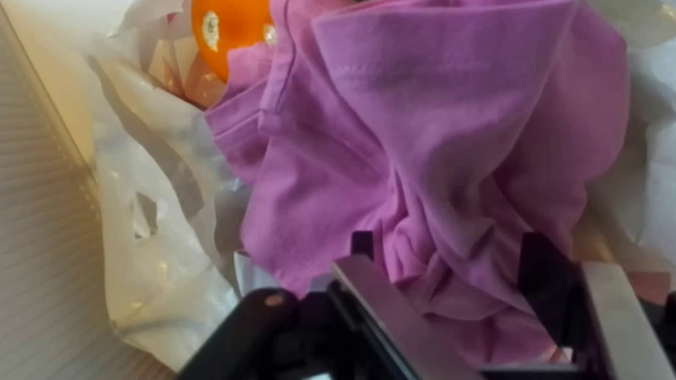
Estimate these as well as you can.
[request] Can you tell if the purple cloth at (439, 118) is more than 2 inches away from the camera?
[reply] Yes
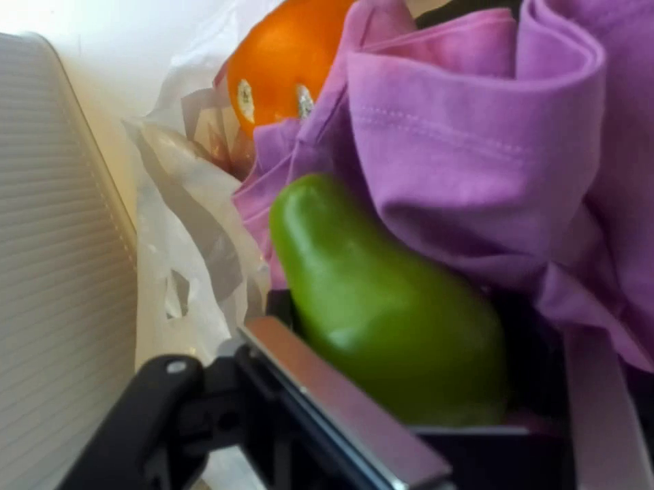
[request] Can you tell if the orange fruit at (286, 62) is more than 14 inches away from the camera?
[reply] No
